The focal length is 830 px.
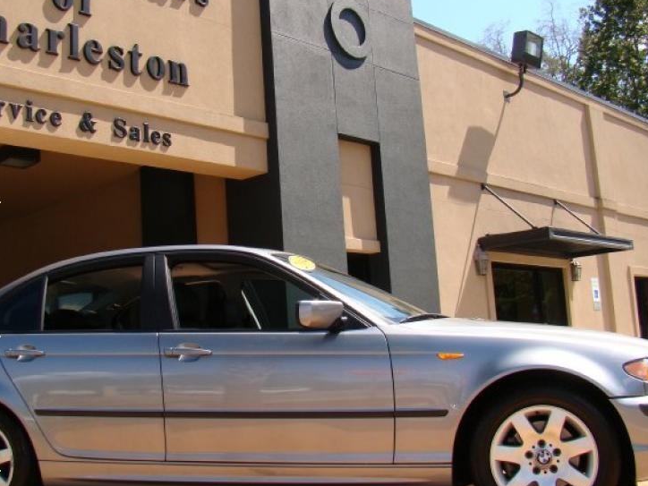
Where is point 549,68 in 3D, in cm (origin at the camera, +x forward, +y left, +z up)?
(3730, -989, 769)

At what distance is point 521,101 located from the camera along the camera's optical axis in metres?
14.7

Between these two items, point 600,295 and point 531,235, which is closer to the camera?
point 531,235

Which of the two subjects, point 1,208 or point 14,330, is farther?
point 1,208

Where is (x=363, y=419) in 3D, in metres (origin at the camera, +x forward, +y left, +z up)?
(4.20, -0.20, -0.88)

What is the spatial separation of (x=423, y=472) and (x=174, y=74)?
5.91 metres

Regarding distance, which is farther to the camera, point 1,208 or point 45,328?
point 1,208

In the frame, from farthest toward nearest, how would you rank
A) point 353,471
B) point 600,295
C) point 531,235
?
point 600,295 > point 531,235 > point 353,471

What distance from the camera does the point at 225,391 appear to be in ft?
14.3

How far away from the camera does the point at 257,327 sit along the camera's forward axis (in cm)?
460

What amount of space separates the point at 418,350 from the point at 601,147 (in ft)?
44.3

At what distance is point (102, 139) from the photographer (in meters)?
8.08

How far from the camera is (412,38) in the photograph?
11935 millimetres

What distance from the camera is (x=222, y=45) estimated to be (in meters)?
9.41

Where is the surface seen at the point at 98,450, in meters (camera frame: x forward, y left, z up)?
(4.49, 1.23, -1.13)

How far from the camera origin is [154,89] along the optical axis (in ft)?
28.3

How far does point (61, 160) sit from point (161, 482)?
6.70 m

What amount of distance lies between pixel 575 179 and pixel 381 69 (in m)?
6.14

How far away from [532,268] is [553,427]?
10.8 m

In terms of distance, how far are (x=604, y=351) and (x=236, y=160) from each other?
5727 millimetres

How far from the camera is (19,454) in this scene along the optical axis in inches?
180

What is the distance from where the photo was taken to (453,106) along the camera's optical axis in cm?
1308

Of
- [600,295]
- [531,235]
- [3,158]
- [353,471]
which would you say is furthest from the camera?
[600,295]
